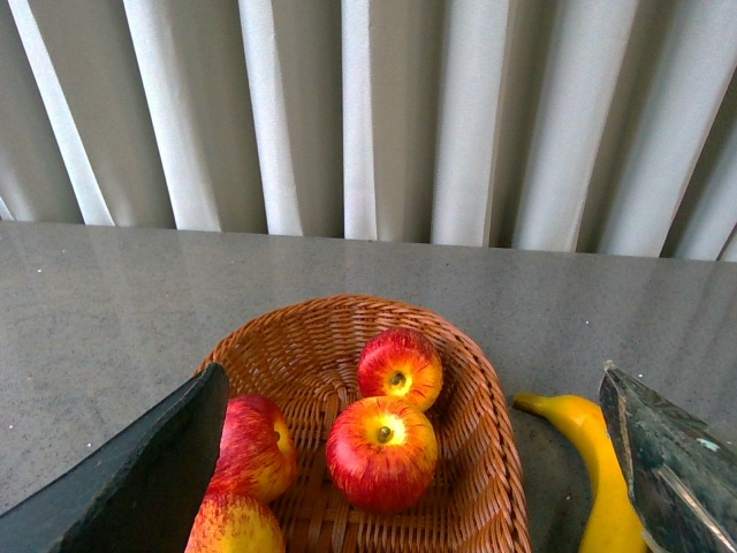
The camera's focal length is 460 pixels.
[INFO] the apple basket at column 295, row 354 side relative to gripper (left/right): left
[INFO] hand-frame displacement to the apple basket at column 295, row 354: left 75 mm, then down 199 mm, then forward 259 mm
